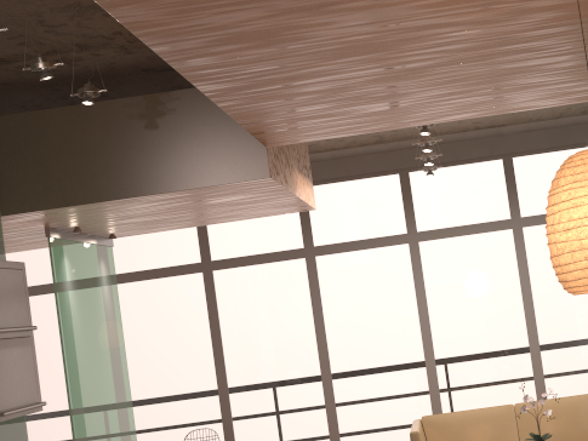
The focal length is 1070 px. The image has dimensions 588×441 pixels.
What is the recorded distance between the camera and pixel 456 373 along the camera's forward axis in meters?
10.2

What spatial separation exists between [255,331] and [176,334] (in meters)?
0.78

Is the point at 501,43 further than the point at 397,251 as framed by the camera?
No

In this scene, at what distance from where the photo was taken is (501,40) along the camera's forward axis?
4.22 m

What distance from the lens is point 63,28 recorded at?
5508 millimetres

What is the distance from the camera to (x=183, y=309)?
10637 mm

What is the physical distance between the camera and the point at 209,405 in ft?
34.6

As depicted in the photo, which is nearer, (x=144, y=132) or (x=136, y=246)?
(x=144, y=132)

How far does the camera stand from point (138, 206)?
6657 mm

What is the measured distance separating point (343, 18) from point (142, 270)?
24.1 feet

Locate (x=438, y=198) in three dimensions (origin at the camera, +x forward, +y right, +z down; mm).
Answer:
(10364, 1406, -219)

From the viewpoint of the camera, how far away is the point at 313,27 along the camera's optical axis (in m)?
3.72

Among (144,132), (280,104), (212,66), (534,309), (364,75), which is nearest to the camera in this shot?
(212,66)

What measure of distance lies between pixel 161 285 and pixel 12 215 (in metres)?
4.43

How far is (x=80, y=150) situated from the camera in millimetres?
6283

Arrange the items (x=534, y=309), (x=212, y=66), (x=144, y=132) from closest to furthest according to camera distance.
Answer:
1. (x=212, y=66)
2. (x=144, y=132)
3. (x=534, y=309)

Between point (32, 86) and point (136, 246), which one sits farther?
point (136, 246)

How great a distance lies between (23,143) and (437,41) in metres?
3.04

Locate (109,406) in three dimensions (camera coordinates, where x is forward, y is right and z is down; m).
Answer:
(7.79, -1.31, 1.33)

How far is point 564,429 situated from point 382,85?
16.4 feet

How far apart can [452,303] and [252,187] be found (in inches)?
172

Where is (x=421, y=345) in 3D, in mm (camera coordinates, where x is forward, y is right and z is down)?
(10285, 1232, 1218)

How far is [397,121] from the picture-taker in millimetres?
5796
